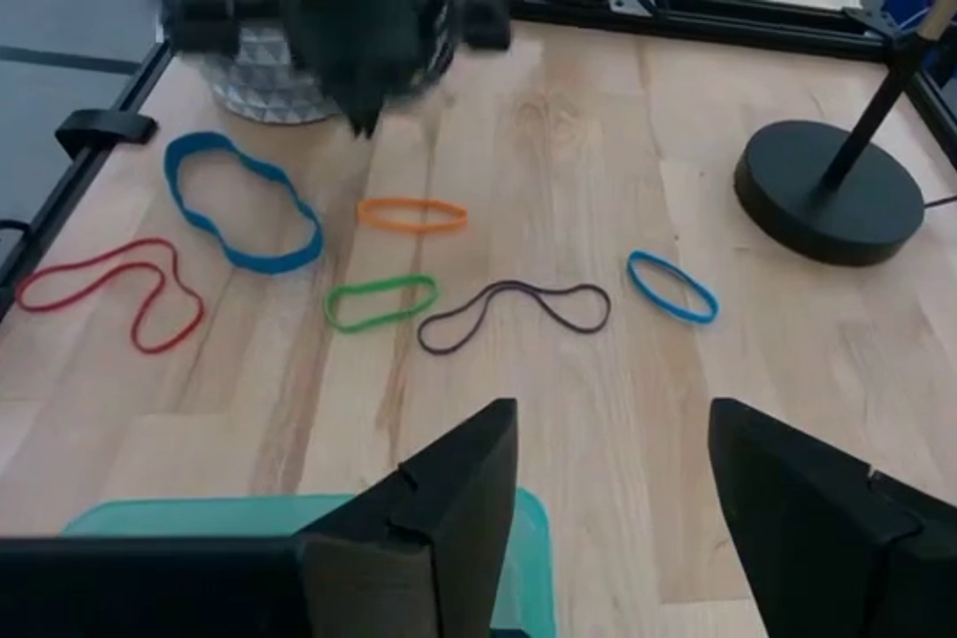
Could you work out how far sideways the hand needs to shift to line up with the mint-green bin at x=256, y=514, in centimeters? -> left by 13.2cm
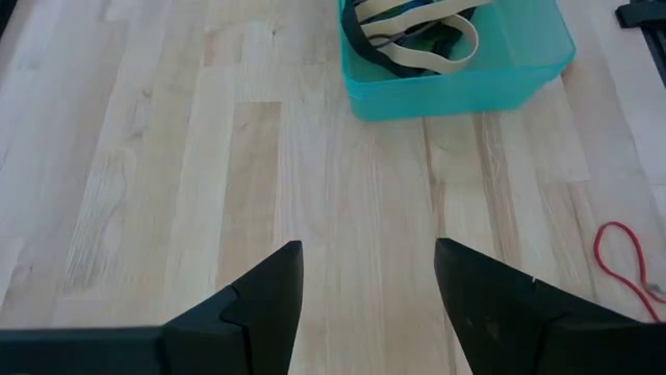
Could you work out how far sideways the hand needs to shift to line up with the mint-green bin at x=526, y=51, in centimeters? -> right by 17.3cm
